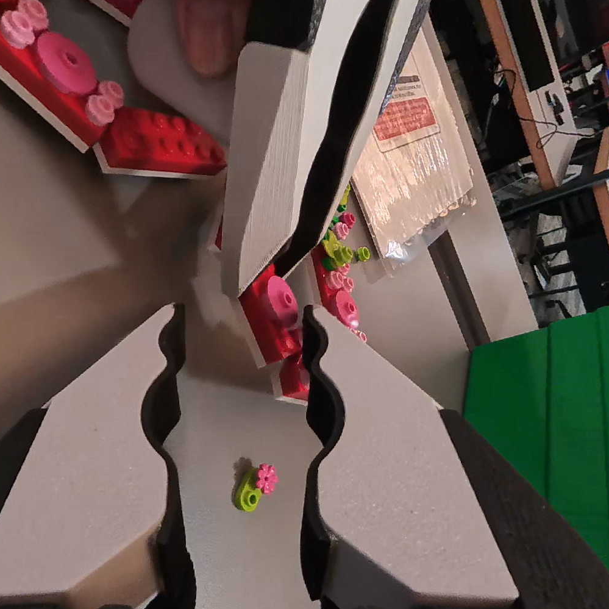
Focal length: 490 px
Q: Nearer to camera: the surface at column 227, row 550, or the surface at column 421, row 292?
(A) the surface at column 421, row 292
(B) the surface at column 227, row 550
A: (B)
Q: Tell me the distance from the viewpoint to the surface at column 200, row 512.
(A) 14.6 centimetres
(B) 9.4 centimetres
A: (A)
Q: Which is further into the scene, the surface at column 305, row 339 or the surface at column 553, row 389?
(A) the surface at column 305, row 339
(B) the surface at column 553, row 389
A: (B)
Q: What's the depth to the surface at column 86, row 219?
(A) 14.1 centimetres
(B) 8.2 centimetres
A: (A)
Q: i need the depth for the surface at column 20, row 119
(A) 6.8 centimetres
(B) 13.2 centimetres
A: (B)
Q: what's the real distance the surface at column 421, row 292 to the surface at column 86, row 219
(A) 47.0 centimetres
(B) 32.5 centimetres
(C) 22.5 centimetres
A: (C)
